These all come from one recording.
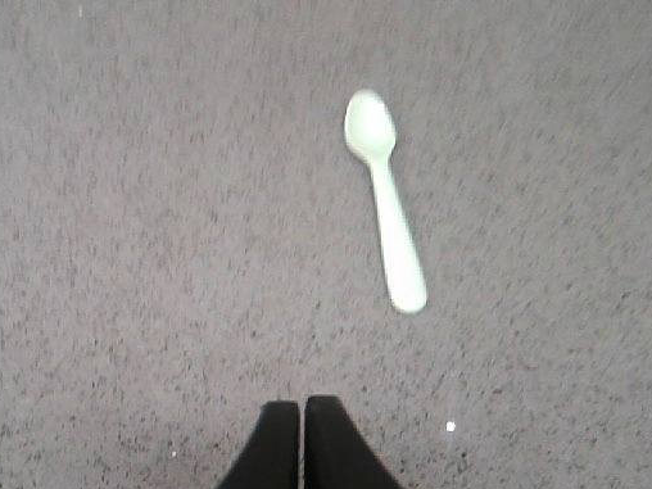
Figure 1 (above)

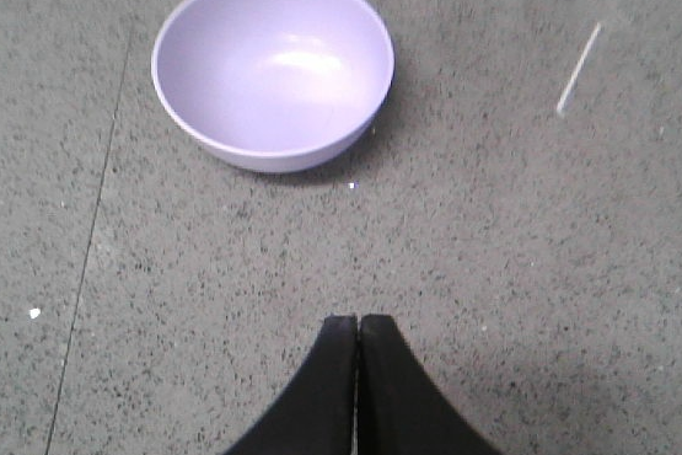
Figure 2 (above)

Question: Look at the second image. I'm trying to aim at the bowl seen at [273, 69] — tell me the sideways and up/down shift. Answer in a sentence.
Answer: You point straight at the bowl seen at [273, 69] after moving 5.2cm to the left and 1.3cm up.

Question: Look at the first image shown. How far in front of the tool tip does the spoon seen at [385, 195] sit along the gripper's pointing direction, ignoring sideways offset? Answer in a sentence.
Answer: The approach depth from the fingertips to the spoon seen at [385, 195] is about 27.8cm.

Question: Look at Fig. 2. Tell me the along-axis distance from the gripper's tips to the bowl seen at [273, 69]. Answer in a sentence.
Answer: The remaining forward travel before the fingers are even with the bowl seen at [273, 69] is 29.4cm.

